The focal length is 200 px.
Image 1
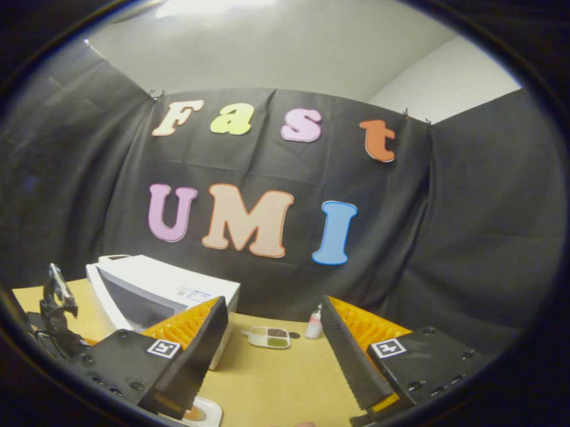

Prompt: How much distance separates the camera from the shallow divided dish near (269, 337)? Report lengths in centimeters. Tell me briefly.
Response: Approximately 59.8cm.

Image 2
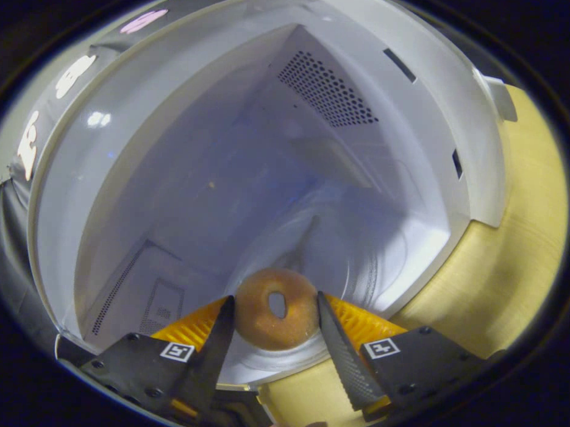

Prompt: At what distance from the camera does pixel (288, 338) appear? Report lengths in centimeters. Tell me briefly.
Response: Roughly 10.1cm from the viewpoint.

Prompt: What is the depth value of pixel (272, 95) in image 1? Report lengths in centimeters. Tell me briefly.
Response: It's about 83.9cm away.

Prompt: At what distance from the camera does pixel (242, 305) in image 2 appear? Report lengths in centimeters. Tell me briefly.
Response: Around 11.8cm.

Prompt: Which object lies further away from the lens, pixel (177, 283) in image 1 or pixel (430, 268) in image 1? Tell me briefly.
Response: Pixel (430, 268) in image 1, I'd say.

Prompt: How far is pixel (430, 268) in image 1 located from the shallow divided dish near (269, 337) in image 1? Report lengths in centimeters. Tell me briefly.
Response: I'd say 72.5cm.

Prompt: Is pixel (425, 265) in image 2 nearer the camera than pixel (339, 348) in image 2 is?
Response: nope

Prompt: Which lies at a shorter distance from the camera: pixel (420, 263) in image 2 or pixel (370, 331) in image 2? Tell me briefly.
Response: Pixel (370, 331) in image 2.

